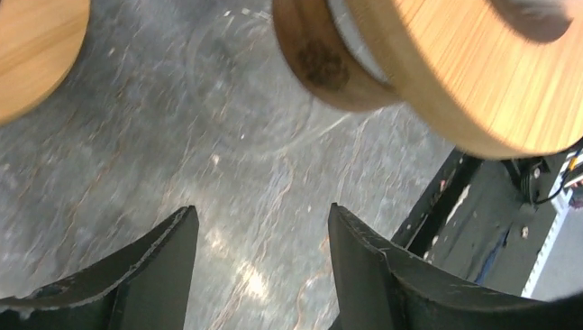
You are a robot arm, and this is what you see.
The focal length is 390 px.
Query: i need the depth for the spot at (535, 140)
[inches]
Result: The distance from the camera to the spot at (535, 140) is 4.0 inches.
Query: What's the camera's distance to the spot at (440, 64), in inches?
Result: Relative to the camera, the spot at (440, 64) sits at a depth of 3.2 inches.
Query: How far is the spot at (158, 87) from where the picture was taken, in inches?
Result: The spot at (158, 87) has a depth from the camera of 7.6 inches.
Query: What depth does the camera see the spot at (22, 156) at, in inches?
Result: The scene depth at the spot at (22, 156) is 6.2 inches.
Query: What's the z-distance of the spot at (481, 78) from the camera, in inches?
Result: The estimated depth of the spot at (481, 78) from the camera is 3.5 inches.
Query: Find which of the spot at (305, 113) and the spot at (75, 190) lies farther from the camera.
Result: Of the spot at (305, 113) and the spot at (75, 190), the one sitting further away is the spot at (305, 113).
